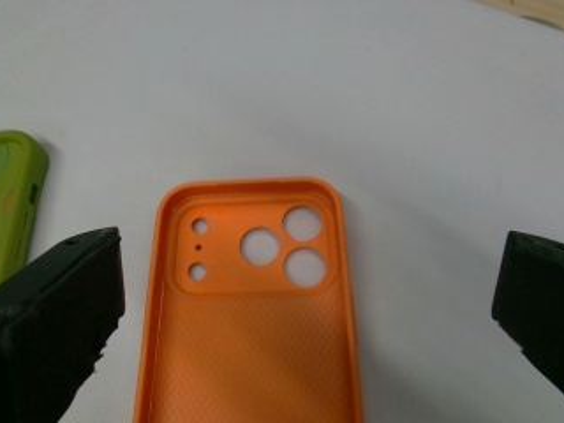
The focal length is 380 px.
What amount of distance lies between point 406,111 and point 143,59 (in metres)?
0.146

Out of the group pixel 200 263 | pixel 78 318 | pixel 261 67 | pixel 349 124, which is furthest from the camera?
pixel 261 67

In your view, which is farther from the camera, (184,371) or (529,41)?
(529,41)

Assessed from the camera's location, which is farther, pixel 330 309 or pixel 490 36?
pixel 490 36

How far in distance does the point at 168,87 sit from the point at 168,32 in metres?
0.044

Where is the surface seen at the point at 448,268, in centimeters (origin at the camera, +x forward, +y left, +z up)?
(15.1, -6.5, -2.2)

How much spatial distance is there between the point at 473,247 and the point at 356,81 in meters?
0.099

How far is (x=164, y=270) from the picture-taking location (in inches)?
6.10

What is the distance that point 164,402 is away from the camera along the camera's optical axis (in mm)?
134

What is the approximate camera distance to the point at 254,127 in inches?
7.39

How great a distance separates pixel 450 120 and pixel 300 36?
0.094m

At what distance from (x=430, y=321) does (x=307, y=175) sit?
7.8 cm

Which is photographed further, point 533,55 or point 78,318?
point 533,55

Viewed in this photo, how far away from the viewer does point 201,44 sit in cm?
21.6

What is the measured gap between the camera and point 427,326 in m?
0.142

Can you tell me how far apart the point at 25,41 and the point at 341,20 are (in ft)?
0.626

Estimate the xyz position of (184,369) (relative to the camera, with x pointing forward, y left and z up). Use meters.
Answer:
(0.139, 0.036, -0.058)

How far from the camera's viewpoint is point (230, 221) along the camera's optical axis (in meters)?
0.163

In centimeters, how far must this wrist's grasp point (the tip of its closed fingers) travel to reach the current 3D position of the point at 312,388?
5.9

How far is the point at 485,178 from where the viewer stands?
168 millimetres

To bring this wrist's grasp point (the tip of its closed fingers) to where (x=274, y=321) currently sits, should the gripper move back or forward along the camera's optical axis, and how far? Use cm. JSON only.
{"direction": "forward", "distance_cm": 3.1}

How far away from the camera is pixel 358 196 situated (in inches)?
6.61

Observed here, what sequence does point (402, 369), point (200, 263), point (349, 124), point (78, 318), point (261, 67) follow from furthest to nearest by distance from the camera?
point (261, 67) → point (349, 124) → point (200, 263) → point (402, 369) → point (78, 318)

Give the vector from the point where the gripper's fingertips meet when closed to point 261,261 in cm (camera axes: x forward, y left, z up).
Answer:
(4.4, 1.3, -1.4)

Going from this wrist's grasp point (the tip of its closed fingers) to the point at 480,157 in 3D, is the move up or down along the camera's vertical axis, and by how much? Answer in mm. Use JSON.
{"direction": "up", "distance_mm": 30}

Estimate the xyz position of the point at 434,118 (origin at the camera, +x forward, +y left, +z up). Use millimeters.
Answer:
(184, -72, 44)

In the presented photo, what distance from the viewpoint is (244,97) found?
19.6 cm
